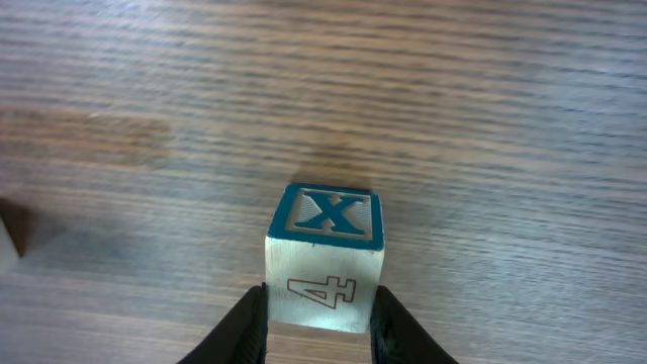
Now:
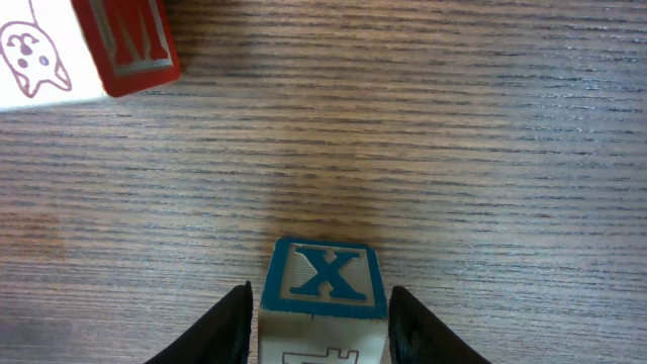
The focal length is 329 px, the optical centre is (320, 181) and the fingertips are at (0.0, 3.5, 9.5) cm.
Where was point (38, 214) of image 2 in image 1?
[149, 121]
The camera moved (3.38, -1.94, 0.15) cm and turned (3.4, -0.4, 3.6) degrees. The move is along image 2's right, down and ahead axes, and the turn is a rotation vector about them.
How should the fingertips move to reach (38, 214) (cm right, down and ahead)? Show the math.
Match in image 1: (149, 121)
Lens distortion: small
Corrected for the turn = (149, 121) rotated by (-3.4, 0.4, -3.6) degrees = (150, 152)
Shift in x = 150 - 38 = 112 px
Pixels from centre = 150 - 320 = -170 px
Depth = (focal length * move right - pixels from centre * move ahead) / shift = (329 * 3.38 - (-170) * 0.15) / 112 = (1112.02 - (-25.5)) / 112 = 1137.52 / 112 = 10.2 cm
Right of the camera = (x - centre x) * depth / focal length = (38 - 320) * 10.2 / 329 = -8.7 cm
Down from the camera = (y - centre y) * depth / focal length = (214 - 181) * 10.2 / 329 = 1.0 cm
Offset = (right, down, depth) - fingertips = (-8.7, 1.0, 10.2) - (0.0, 3.5, 9.5) = (-8.7, -2.5, 0.7) cm
Would closing now pinch that exact spot? no
